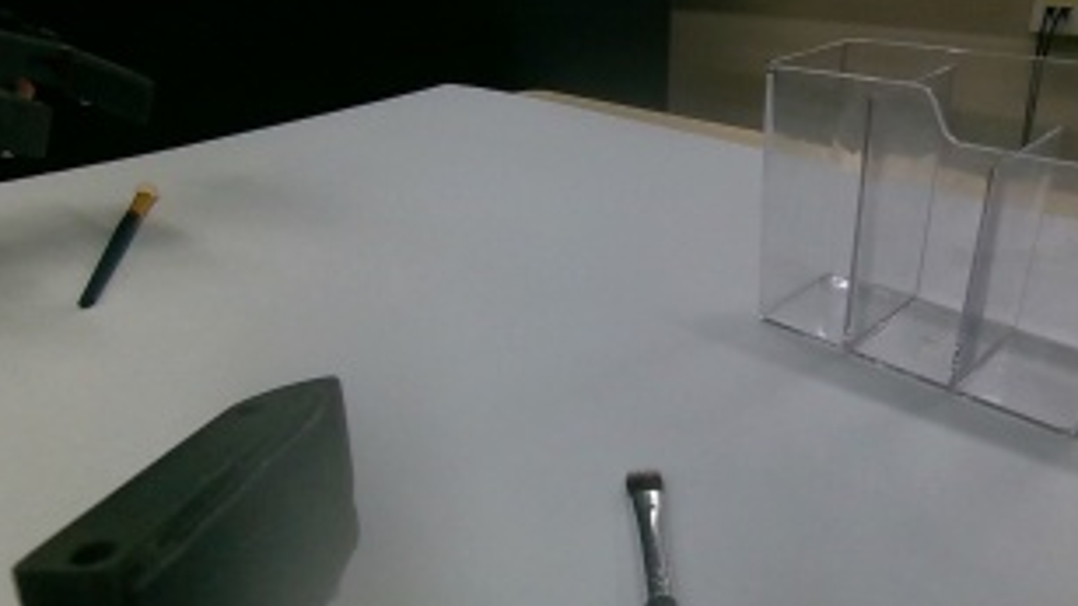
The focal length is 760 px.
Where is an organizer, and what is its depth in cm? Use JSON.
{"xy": [981, 173], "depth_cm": 22.1}
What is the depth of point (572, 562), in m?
0.201
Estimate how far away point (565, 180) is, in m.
0.475
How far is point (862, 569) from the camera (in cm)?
19.5
